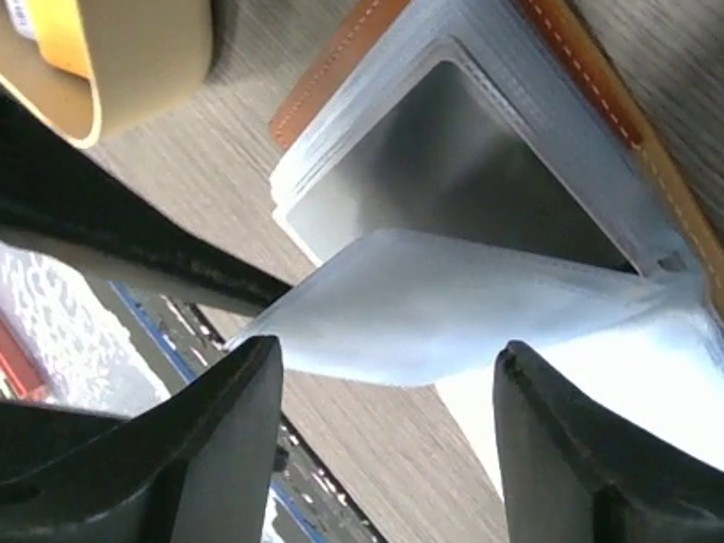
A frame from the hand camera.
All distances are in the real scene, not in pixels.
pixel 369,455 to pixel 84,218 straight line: 19 cm
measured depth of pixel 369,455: 30 cm
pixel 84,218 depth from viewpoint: 14 cm
